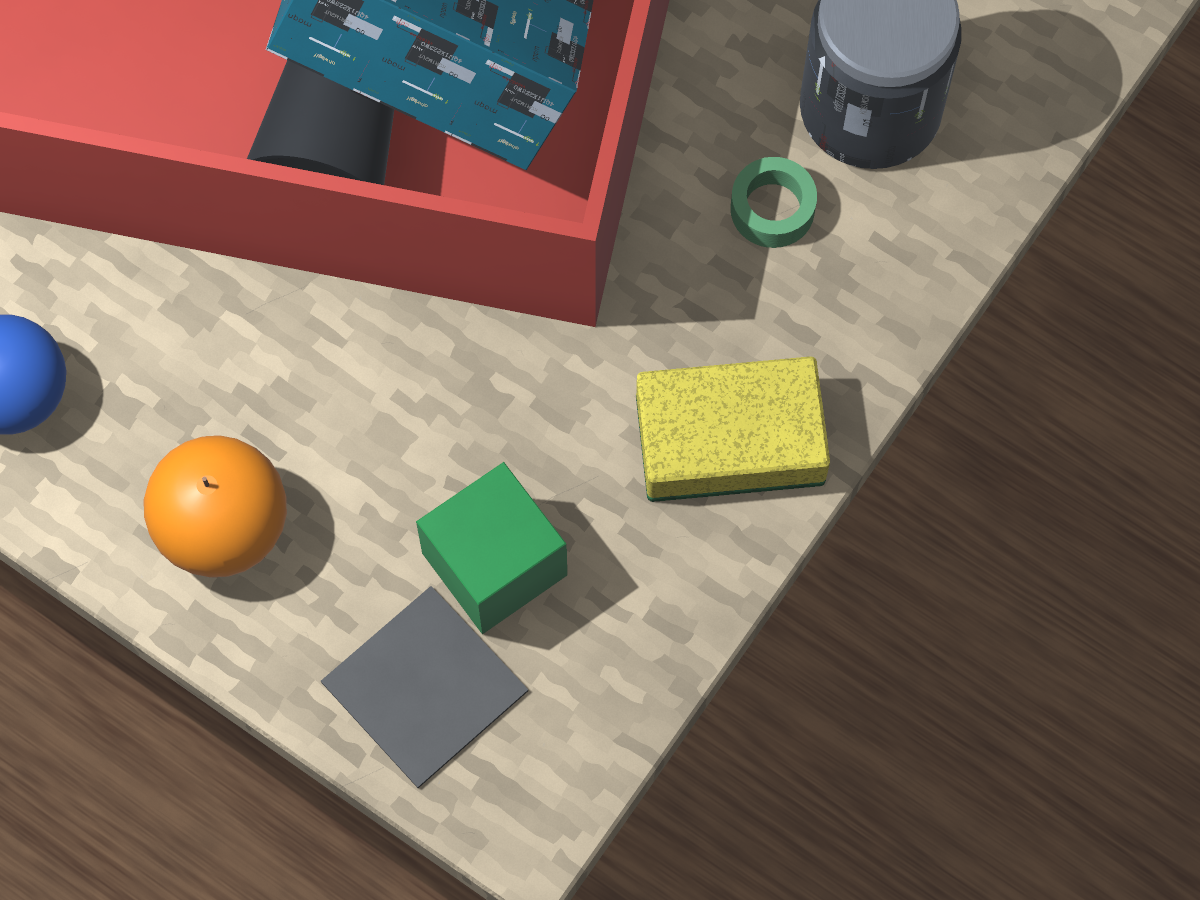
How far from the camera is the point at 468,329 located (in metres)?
1.605

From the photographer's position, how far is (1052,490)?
8.027 feet

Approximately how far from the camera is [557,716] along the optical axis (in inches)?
60.14

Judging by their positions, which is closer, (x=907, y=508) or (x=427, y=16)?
(x=427, y=16)

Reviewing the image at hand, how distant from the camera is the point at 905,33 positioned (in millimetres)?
1540

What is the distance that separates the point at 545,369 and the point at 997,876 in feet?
2.988

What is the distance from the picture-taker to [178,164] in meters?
1.512

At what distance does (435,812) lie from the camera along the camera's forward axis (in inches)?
59.43

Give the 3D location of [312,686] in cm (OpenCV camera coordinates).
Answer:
(-15.7, 12.9, 153.3)

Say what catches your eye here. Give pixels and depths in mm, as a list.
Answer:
- block (493, 547): 1500 mm
- tile (424, 686): 1530 mm

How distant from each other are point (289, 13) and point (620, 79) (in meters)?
0.182

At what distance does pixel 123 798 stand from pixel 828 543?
63.7cm

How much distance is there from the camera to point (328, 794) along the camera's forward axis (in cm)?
235.4

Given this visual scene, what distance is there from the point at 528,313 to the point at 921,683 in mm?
886

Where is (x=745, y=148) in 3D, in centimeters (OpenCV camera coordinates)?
(8.5, -17.6, 164.4)

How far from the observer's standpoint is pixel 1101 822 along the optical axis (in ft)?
7.700

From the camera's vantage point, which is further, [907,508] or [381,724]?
[907,508]
